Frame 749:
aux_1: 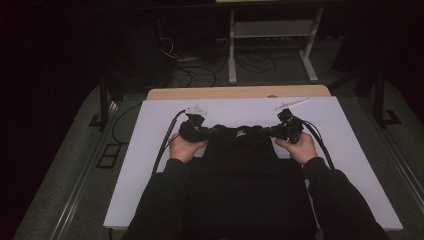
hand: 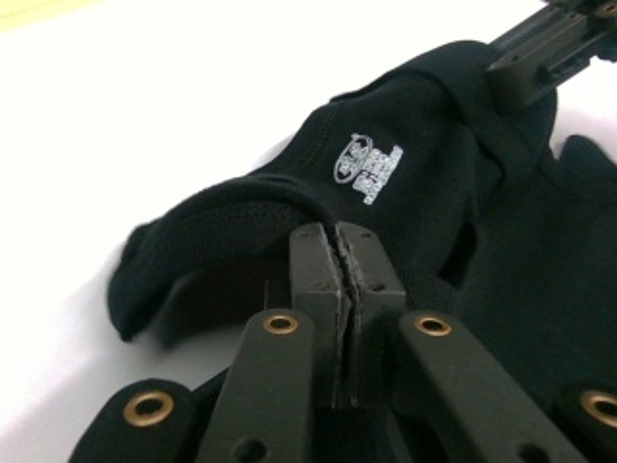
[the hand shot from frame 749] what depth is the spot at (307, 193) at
From where the picture was taken, the spot at (307, 193) is about 12.2 centimetres away.
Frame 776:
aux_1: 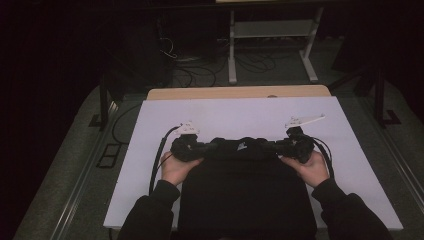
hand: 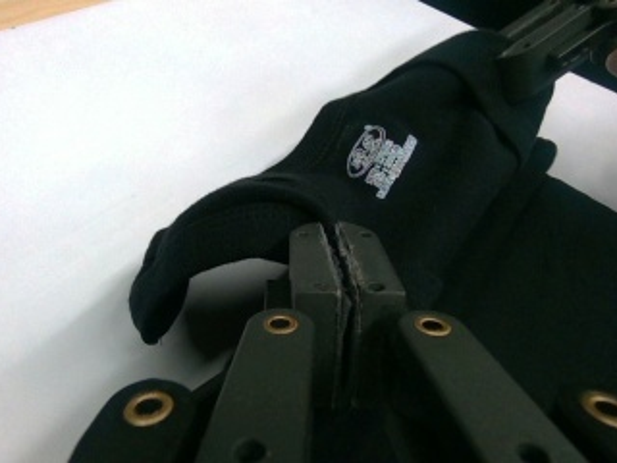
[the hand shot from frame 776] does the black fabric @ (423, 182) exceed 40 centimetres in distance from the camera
no
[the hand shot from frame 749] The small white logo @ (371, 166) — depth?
The estimated depth of the small white logo @ (371, 166) from the camera is 17.7 centimetres.
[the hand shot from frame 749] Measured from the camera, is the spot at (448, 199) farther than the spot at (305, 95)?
no
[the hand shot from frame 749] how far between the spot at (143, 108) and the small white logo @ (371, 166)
Measured point to point, the spot at (143, 108) and the small white logo @ (371, 166) are 13.8 centimetres apart.
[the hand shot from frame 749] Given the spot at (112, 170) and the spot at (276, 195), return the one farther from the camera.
In terms of distance to the camera, between the spot at (112, 170) and the spot at (276, 195) the larger belongs to the spot at (112, 170).
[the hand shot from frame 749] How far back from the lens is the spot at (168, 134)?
The camera is separated from the spot at (168, 134) by 22.6 centimetres.
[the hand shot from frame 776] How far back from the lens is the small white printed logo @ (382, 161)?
Relative to the camera, the small white printed logo @ (382, 161) sits at a depth of 17.7 centimetres.
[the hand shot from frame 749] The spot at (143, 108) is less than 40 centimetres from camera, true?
yes
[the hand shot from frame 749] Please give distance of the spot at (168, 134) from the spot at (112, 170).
Measured point to point, the spot at (168, 134) and the spot at (112, 170) are 3.8 centimetres apart.
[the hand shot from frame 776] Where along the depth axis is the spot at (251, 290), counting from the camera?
The image puts the spot at (251, 290) at a depth of 20.4 centimetres.
